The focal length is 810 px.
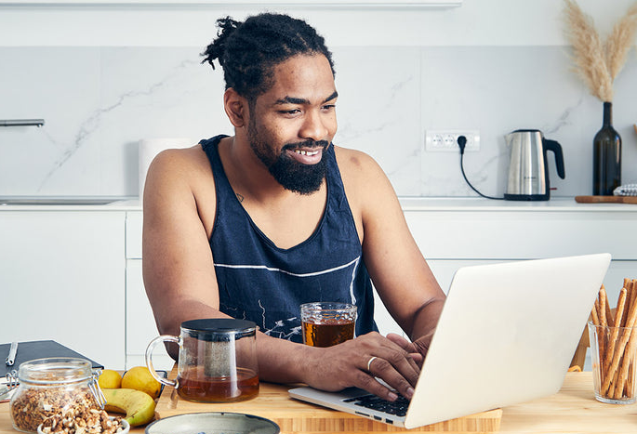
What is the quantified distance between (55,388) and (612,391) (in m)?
0.78

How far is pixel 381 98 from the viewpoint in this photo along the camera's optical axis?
3.52 m

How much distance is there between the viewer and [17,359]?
128 centimetres

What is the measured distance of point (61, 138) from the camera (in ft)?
11.4

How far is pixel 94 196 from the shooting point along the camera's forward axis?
351cm

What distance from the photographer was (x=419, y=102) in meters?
3.52

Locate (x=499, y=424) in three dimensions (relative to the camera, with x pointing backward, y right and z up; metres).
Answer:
(-1.05, 0.23, -0.27)

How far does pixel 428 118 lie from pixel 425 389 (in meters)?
2.68

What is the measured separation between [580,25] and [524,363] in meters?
2.68

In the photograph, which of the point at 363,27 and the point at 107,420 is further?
the point at 363,27

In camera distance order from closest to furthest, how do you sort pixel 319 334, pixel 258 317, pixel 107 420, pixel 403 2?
pixel 107 420
pixel 319 334
pixel 258 317
pixel 403 2

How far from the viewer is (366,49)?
3.50 m

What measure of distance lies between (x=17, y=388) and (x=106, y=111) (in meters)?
2.59

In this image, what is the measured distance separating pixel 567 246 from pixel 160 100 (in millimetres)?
1796

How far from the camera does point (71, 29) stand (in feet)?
11.4

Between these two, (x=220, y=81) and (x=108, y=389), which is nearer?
(x=108, y=389)

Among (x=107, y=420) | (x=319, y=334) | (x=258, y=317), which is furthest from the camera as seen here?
(x=258, y=317)

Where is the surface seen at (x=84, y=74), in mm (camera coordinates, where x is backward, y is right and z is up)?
(-3471, -1024, 621)

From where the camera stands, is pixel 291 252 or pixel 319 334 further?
pixel 291 252

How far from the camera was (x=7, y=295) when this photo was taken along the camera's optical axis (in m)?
3.00

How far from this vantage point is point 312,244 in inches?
67.7

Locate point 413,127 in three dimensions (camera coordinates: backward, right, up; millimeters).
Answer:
(-3532, 415, 392)

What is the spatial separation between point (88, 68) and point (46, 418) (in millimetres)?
2700
